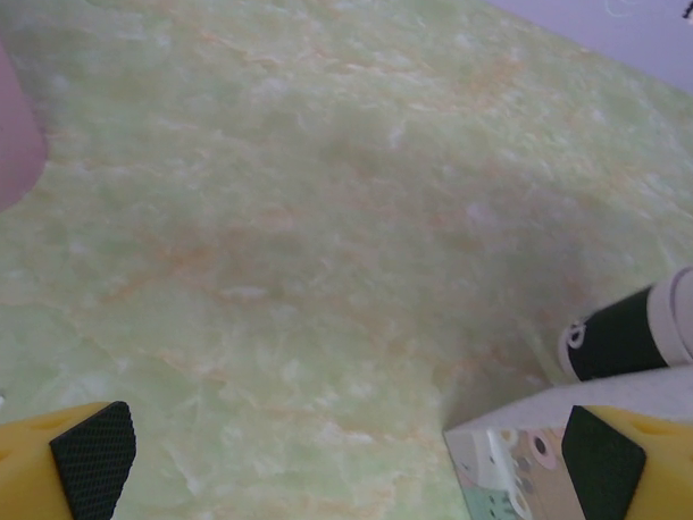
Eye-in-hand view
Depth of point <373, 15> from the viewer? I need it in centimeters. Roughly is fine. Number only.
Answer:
46
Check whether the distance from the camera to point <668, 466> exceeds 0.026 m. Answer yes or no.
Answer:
yes
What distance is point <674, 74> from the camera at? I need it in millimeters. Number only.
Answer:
589
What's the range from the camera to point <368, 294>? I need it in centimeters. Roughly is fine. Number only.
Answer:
34
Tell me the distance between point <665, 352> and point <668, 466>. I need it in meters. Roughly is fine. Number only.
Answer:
0.26
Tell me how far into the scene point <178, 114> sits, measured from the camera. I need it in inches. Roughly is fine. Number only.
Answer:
13
